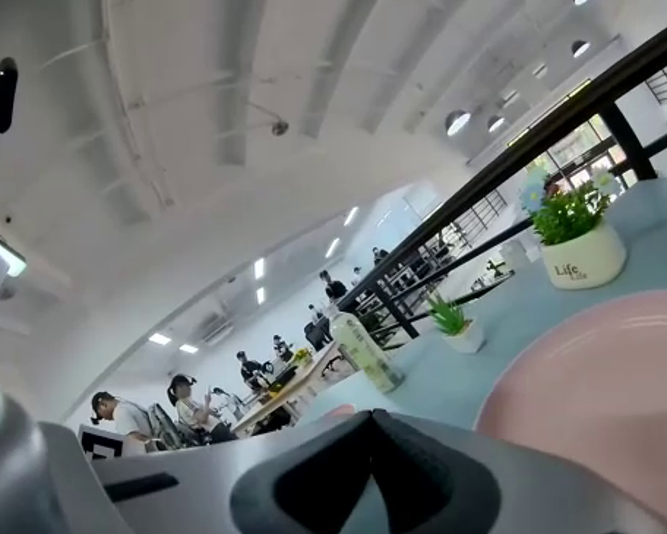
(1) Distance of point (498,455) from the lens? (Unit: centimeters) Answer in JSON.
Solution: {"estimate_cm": 5}
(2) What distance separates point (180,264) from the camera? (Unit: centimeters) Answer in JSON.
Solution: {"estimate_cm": 247}
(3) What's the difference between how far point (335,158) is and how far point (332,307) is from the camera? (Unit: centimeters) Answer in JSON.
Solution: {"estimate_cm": 349}
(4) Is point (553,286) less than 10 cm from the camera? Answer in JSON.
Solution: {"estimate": false}
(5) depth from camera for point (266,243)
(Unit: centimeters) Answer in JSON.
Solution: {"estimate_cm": 291}
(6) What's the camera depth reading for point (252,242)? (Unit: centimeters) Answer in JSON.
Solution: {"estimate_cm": 286}
